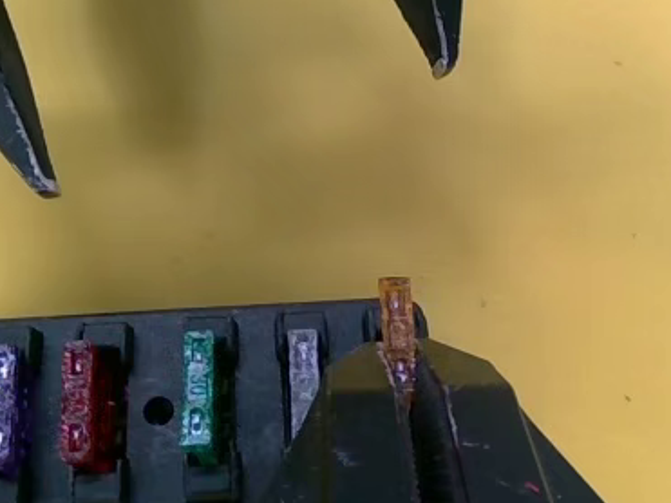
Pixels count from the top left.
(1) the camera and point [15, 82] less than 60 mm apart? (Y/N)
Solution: N
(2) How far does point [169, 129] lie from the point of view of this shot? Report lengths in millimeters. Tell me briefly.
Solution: Seen from the camera, point [169, 129] lies at a depth of 165 mm.
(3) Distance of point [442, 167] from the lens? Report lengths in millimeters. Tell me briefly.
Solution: From the lens, point [442, 167] is about 162 mm away.
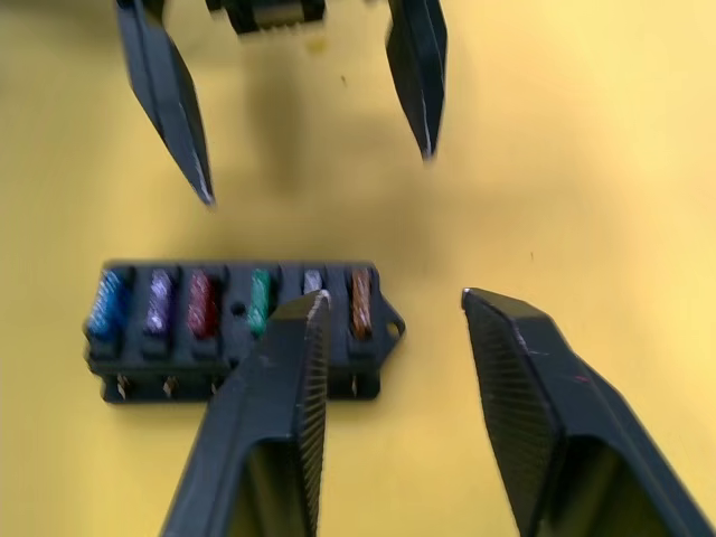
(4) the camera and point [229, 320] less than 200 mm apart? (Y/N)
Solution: Y
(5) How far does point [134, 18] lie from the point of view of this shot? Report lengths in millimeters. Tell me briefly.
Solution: Seen from the camera, point [134, 18] lies at a depth of 134 mm.
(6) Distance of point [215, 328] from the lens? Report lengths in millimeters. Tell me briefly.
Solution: From the lens, point [215, 328] is about 138 mm away.
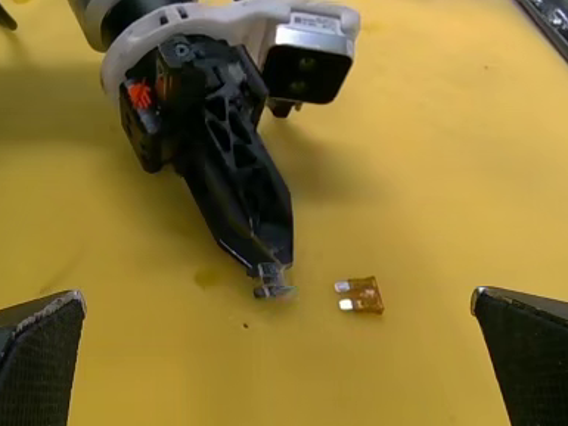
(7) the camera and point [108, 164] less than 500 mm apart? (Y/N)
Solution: Y
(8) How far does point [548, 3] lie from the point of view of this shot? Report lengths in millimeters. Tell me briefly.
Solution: Seen from the camera, point [548, 3] lies at a depth of 579 mm.
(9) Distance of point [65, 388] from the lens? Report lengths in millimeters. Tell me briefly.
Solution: From the lens, point [65, 388] is about 89 mm away.
